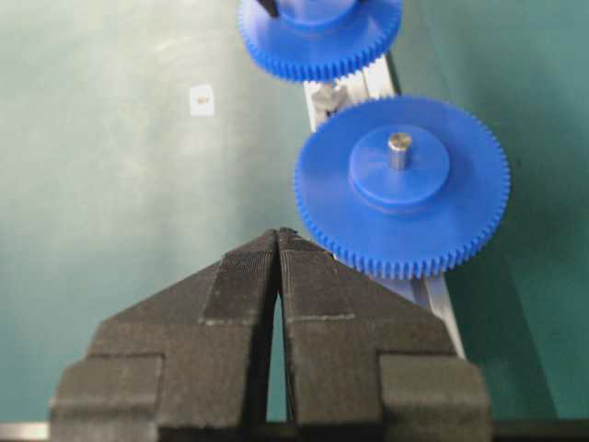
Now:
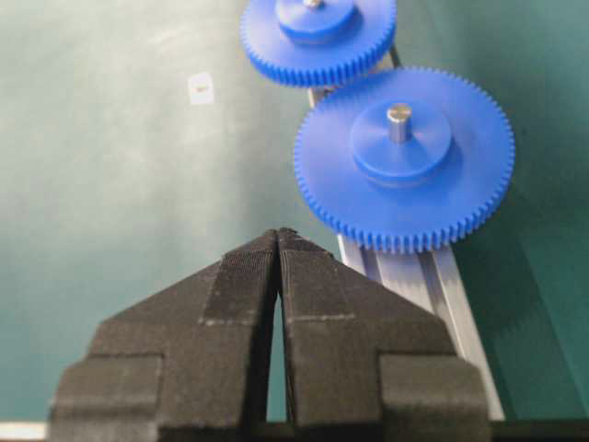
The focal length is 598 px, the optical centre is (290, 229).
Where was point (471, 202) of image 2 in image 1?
[466, 233]
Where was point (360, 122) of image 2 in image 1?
[360, 147]
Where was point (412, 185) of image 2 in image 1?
[409, 213]
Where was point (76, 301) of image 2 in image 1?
[68, 309]
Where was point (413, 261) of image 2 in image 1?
[406, 288]
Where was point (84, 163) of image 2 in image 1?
[81, 169]
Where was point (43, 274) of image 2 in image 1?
[35, 280]
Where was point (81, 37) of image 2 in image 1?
[83, 40]
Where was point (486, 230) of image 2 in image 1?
[478, 262]
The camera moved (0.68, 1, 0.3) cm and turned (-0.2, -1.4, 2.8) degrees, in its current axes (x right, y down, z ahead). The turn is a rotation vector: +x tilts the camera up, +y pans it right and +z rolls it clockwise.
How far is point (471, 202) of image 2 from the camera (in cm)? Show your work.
Same point in image 1: (466, 233)
Lens distortion: small
Corrected for the turn = (466, 233) rotated by (0.2, 1.4, -2.8) degrees = (482, 222)
Parallax in y = 222 - 202 = 20 px
Pixels from centre = 222 - 229 = -7 px
Depth = (focal length * move down - pixels from centre * move ahead) / parallax = (598 * 1 - (-7) * 0.3) / 20 = (598 - (-2.1)) / 20 = 600.1 / 20 = 30.0 cm
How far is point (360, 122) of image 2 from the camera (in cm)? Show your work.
Same point in image 1: (360, 147)
Lens distortion: small
Corrected for the turn = (360, 147) rotated by (0.2, 1.4, -2.8) degrees = (371, 141)
Parallax in y = 141 - 122 = 19 px
Pixels from centre = 141 - 229 = -88 px
Depth = (focal length * move down - pixels from centre * move ahead) / parallax = (598 * 1 - (-88) * 0.3) / 19 = (598 - (-26.4)) / 19 = 624.4 / 19 = 32.9 cm
